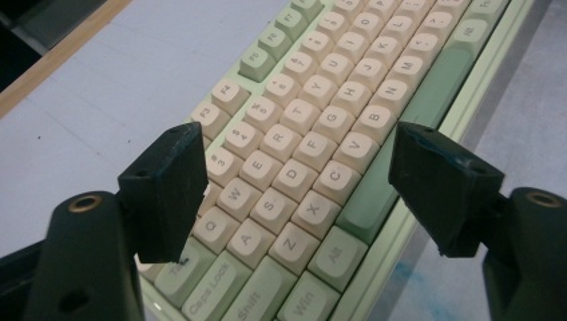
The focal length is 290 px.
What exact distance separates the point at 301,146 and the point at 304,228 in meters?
0.04

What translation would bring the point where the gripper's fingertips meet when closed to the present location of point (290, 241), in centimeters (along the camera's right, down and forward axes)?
(-0.2, 4.0, 2.1)

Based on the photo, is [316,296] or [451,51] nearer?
[316,296]

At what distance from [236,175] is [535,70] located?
0.603ft

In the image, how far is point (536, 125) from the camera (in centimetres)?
15.4

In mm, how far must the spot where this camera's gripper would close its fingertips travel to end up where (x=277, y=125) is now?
53

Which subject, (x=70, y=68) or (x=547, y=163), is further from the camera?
(x=70, y=68)

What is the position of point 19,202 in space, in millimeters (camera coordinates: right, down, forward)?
(-209, 33, 228)

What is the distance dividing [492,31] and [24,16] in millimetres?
1650

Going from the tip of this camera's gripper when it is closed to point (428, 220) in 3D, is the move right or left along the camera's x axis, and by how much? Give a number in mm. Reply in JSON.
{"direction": "right", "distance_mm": 39}

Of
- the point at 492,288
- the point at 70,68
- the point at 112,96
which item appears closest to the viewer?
the point at 492,288

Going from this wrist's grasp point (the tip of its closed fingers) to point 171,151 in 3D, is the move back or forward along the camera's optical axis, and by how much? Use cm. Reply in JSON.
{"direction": "back", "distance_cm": 2.4}

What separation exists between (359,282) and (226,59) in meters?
0.20

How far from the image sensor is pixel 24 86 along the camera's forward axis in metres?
0.34

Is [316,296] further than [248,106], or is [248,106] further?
[248,106]

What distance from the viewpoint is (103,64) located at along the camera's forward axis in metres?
0.29

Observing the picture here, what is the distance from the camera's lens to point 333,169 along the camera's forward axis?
5.49 inches

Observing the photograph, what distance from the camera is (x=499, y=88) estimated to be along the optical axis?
169 mm

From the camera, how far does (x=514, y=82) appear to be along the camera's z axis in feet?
0.55

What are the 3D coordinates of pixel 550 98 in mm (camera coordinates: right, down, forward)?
(147, -35, 159)

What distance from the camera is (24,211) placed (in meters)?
0.22

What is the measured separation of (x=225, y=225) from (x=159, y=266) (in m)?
0.04

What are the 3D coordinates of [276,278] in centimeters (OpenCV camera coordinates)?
(-0.3, 5.0, 12.2)

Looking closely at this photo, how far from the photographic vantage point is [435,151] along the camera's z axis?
0.08m

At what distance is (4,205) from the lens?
23.1 cm

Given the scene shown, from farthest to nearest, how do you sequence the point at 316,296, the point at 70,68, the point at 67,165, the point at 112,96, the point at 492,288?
the point at 70,68, the point at 112,96, the point at 67,165, the point at 316,296, the point at 492,288
